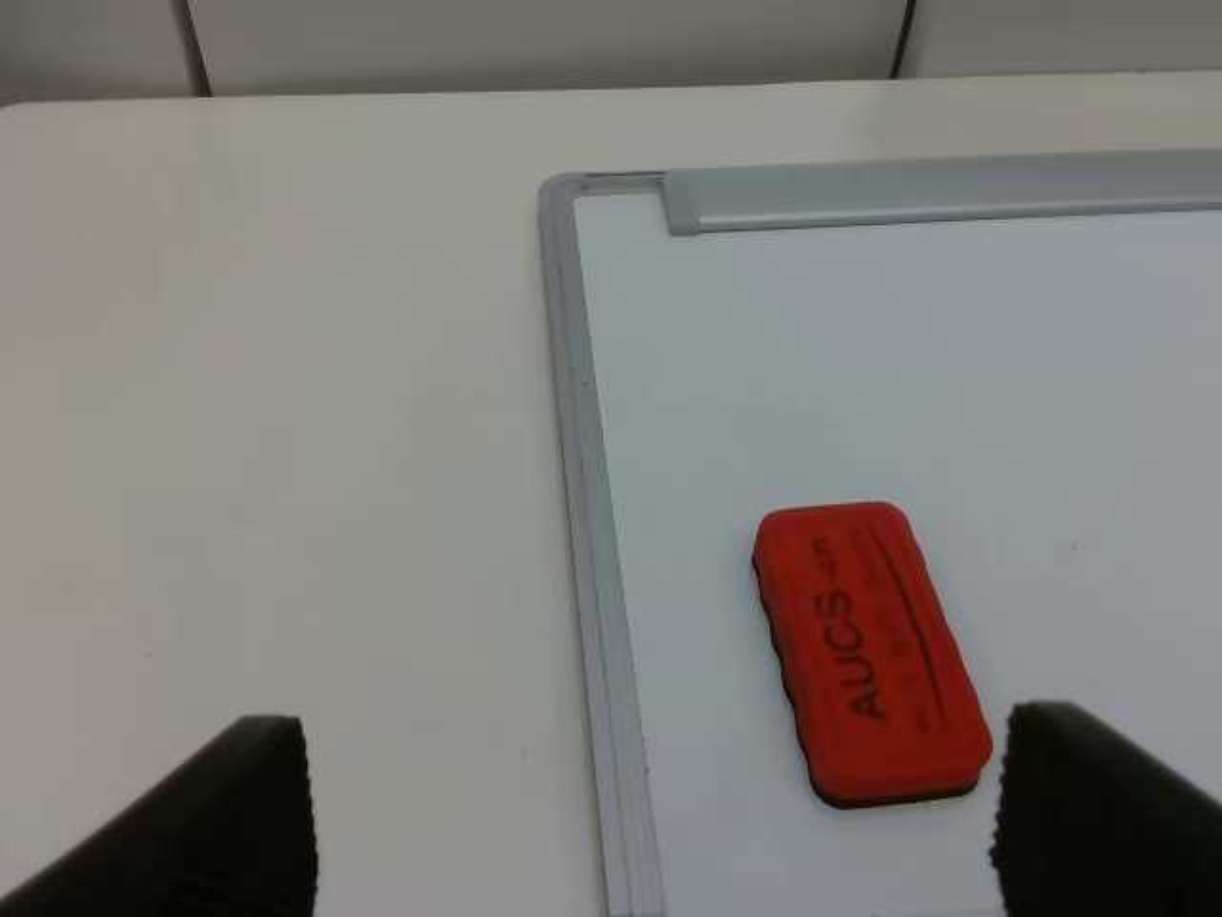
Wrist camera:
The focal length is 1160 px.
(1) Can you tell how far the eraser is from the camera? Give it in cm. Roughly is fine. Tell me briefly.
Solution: Depth: 40 cm.
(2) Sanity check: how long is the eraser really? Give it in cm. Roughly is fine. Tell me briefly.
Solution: close to 11 cm
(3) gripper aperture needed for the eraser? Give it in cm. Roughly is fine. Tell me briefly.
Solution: Probably around 6 cm.
